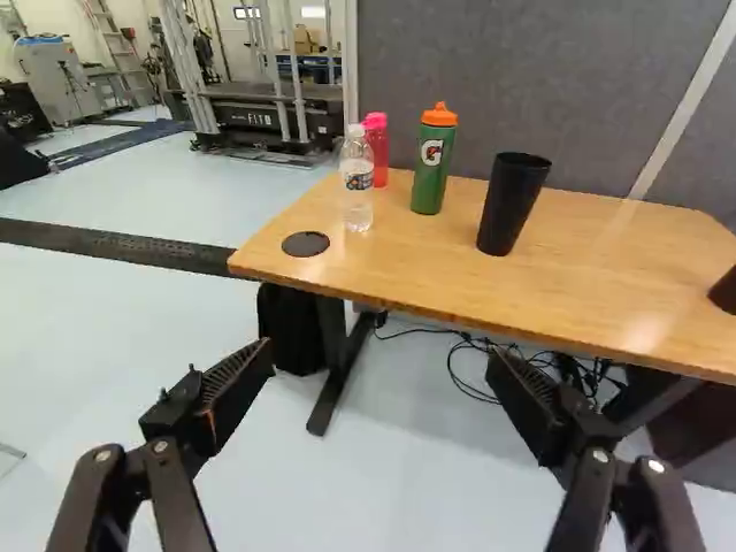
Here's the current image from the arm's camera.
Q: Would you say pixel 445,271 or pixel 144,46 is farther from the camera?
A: pixel 144,46
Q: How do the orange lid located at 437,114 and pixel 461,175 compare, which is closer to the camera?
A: orange lid located at 437,114
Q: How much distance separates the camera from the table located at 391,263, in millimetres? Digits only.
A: 494
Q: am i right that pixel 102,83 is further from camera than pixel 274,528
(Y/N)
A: Y
